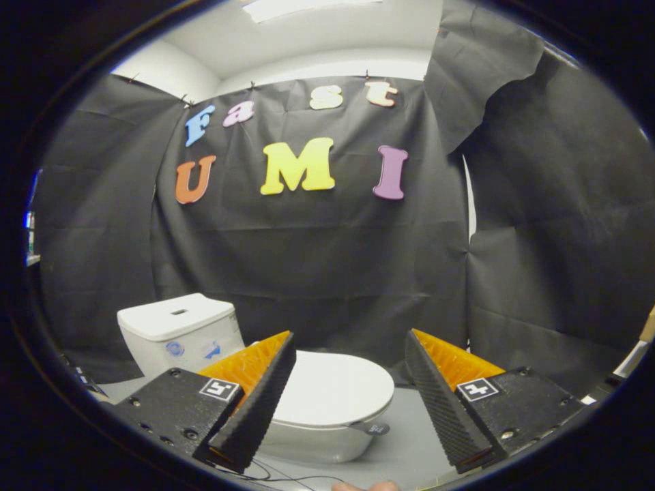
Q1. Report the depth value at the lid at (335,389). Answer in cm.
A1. That's 40.6 centimeters.

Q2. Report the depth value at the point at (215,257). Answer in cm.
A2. That's 111.3 centimeters.

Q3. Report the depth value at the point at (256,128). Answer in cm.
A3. That's 104.7 centimeters.

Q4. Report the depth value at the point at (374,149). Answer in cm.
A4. That's 99.4 centimeters.

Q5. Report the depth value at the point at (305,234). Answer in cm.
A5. That's 104.2 centimeters.

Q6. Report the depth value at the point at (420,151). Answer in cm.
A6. That's 96.5 centimeters.

